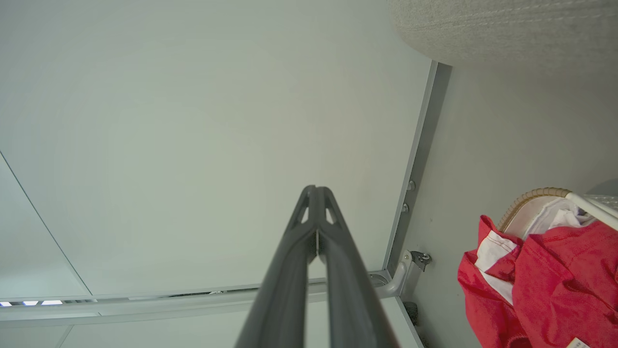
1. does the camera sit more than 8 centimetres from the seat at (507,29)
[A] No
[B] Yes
B
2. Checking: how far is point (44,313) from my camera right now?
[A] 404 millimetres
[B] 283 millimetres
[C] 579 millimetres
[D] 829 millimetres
D
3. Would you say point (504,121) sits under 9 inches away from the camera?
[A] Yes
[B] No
B
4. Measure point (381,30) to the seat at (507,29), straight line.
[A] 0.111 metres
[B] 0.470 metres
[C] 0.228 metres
B
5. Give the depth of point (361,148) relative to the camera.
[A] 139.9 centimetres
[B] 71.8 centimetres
B
